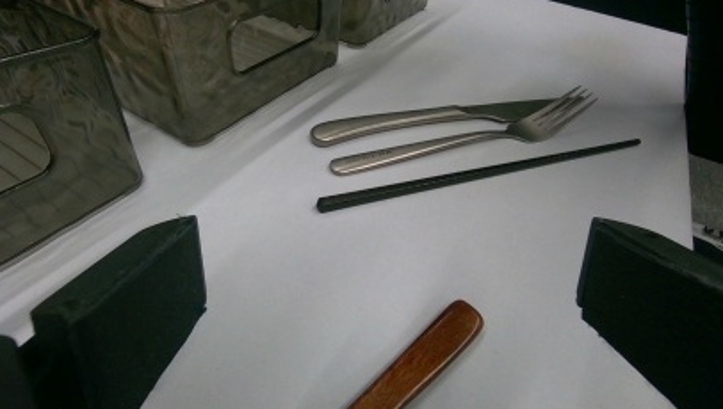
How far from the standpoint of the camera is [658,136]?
0.29 m

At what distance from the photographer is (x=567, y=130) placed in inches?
11.08

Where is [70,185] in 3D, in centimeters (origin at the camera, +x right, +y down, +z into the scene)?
(-12.6, -0.8, 16.4)

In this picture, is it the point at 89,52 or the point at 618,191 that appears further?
the point at 618,191

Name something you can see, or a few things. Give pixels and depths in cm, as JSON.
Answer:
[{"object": "steel knife", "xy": [398, 125], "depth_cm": 25.7}, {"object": "fork", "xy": [438, 146], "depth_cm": 24.4}]

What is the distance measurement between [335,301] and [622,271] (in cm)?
11.3

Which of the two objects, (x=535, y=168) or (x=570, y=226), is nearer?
(x=570, y=226)

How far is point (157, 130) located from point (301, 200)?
0.10m

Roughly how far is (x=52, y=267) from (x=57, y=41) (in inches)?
3.89

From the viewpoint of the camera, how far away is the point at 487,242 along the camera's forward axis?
19.8cm

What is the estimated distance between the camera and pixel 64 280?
156mm

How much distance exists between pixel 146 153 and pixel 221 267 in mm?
94

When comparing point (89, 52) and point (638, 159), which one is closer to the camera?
point (89, 52)

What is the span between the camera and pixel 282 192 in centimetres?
20.7

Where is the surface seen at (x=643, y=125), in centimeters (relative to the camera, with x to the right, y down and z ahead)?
(21.7, -6.1, 29.8)

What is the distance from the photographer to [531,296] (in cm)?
17.8

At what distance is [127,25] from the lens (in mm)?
185

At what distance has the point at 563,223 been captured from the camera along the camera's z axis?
0.21m
